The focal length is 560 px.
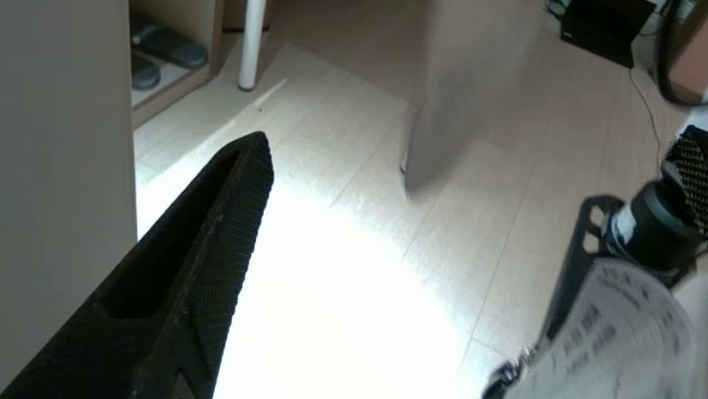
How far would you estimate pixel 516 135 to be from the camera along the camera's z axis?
1637mm

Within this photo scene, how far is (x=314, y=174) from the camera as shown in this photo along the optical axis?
1.340 meters

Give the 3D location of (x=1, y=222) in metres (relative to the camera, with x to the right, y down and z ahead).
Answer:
(-0.264, 0.016, 0.455)

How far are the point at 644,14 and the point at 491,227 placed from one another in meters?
1.323

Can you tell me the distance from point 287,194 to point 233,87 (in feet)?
1.254

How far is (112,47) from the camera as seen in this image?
418mm

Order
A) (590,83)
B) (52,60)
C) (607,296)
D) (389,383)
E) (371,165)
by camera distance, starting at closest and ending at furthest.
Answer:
(607,296) < (52,60) < (389,383) < (371,165) < (590,83)

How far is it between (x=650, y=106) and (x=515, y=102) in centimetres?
63.0

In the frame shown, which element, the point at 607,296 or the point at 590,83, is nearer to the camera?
the point at 607,296

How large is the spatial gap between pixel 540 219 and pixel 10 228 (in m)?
1.224

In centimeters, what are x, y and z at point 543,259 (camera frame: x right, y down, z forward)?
(46.6, 15.0, 134.4)

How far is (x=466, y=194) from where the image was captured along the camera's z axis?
4.661 ft

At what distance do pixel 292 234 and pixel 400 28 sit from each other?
0.966 meters

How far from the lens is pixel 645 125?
6.146ft

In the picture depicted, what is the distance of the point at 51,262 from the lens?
52.3cm

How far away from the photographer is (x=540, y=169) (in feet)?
5.119

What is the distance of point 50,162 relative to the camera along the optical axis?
0.449m

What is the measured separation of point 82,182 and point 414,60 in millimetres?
1407

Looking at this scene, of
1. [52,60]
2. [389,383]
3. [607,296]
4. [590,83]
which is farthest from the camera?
[590,83]

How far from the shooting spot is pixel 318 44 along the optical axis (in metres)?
1.695

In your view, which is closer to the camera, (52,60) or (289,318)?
(52,60)

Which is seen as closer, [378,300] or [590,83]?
[378,300]

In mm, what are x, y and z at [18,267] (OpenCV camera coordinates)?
(-276, 55, 500)
